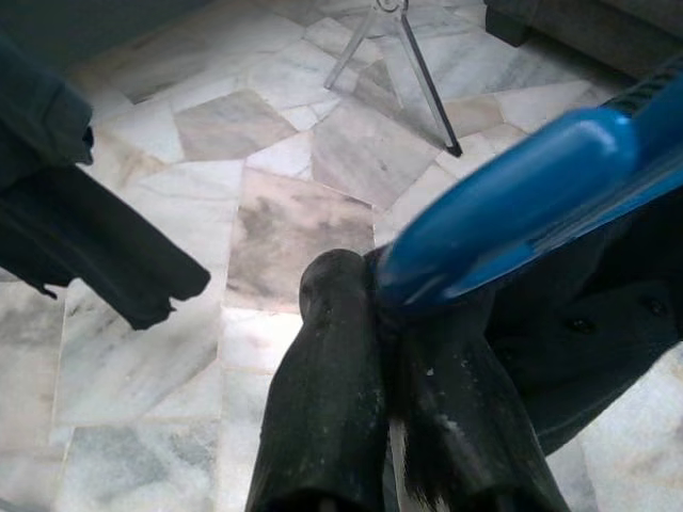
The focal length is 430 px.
**Question:** Looking at this photo, would you say pixel [298, 81] is nearer to the camera than pixel [210, 449]? True or false?
**Answer:** false

**Question:** Which is nearer to the camera, would you say: pixel [523, 428] or pixel [616, 37]?
**Answer:** pixel [523, 428]

**Question:** Along the viewing direction, how far away is pixel [480, 85]? Use cm. Just the number.
**Answer:** 112.3

**Question:** Pixel [399, 158] — depth? Use cm. Just the number.
**Answer:** 100.4

**Question:** Has pixel [113, 456] got more than 100cm of space between it and the camera? True or false?
**Answer:** false

